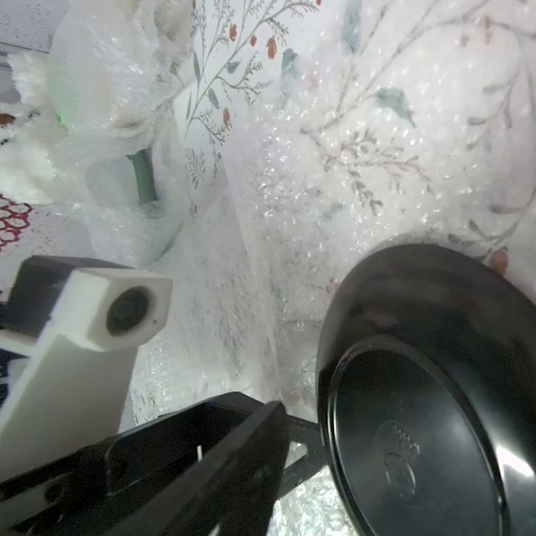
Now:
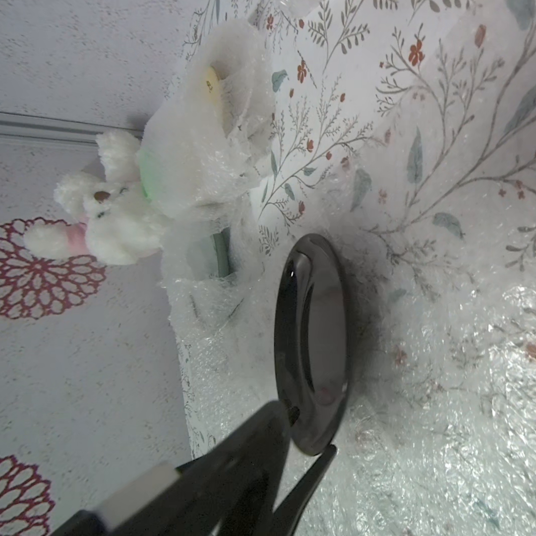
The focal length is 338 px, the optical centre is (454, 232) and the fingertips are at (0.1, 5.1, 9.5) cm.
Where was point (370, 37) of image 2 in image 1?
out of view
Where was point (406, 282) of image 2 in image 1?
[342, 192]
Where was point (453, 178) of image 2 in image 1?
[400, 34]
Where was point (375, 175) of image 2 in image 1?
[305, 53]
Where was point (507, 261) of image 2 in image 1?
[468, 141]
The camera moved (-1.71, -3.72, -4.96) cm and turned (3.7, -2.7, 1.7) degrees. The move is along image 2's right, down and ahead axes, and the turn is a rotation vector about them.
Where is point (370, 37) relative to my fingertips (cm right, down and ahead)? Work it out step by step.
Match in image 1: out of view, so can't triangulate
Estimated depth ≈ 23.3 cm
Right of the camera ≈ -5.8 cm
Down from the camera ≈ -12.5 cm
From the fingertips = (right, down, depth) - fingertips = (-5.8, -12.5, 23.3) - (0.1, 5.1, 9.5) = (-5.9, -17.6, 13.8) cm
Between the fingers? no
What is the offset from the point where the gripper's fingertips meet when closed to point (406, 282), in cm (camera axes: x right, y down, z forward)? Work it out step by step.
Match in image 1: (342, 192)
Lens distortion: small, but non-square pixels can throw off triangulation
Estimated depth ≈ 22.4 cm
Right of the camera ≈ -3.2 cm
Down from the camera ≈ 3.1 cm
From the fingertips = (right, down, depth) - fingertips = (-3.2, 3.1, 22.4) - (0.1, 5.1, 9.5) = (-3.3, -2.0, 12.9) cm
Between the fingers? no
